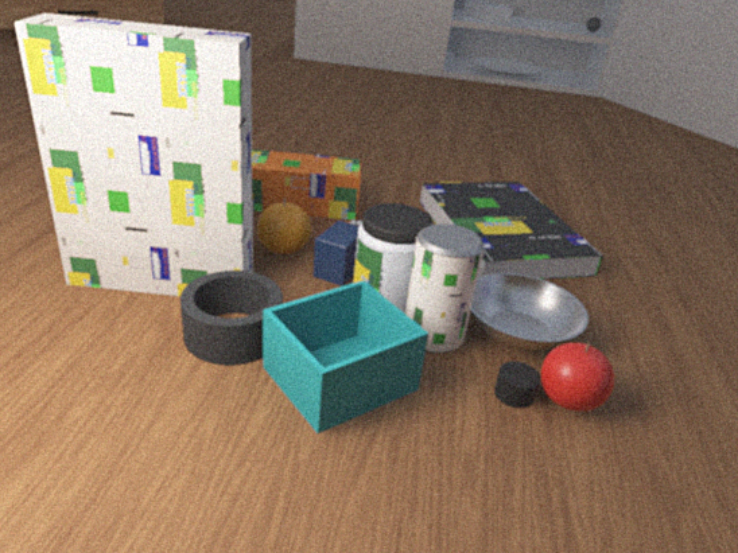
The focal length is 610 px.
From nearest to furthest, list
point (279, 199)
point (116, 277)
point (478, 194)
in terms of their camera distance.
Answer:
point (116, 277) → point (279, 199) → point (478, 194)

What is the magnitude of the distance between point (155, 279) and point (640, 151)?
3.482 feet

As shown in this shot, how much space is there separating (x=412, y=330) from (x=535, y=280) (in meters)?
0.224

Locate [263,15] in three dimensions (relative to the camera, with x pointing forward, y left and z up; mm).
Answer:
(2372, 415, 1025)

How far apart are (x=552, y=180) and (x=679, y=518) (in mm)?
721

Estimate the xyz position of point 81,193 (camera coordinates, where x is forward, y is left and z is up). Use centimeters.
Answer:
(61.7, 29.6, 8.6)

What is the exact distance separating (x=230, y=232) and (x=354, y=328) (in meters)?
0.165

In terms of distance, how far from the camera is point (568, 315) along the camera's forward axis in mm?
680

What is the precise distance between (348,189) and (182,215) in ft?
0.962

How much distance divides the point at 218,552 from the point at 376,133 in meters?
0.960

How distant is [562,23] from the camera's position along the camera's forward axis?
1780mm

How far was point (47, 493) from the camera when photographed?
1.458 feet

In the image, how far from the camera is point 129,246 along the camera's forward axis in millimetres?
648

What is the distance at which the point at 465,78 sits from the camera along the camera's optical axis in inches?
67.92

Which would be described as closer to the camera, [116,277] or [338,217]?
[116,277]

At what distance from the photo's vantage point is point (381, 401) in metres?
0.555

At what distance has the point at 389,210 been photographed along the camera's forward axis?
671 millimetres

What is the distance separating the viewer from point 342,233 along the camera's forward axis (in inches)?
28.70

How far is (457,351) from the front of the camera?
25.19 inches

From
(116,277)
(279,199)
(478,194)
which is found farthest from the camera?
(478,194)

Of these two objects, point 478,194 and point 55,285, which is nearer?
point 55,285

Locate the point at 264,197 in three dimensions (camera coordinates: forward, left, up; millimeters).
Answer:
(869, 150, 114)
